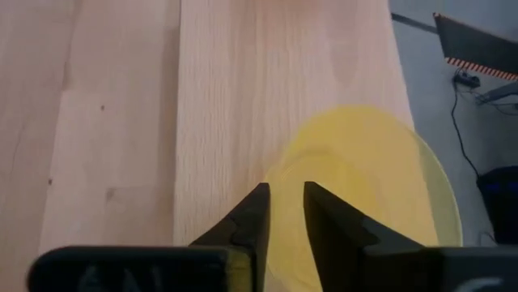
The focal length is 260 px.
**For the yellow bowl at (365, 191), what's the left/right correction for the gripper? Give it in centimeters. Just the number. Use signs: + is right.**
5.8

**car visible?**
no

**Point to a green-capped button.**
not found

